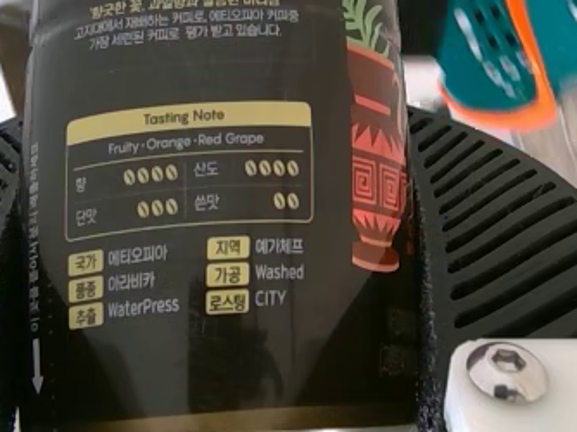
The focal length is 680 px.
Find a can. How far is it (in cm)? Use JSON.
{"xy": [221, 275], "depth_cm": 8.3}
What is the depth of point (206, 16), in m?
0.091
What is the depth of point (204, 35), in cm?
9.0
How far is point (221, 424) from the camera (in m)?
0.080
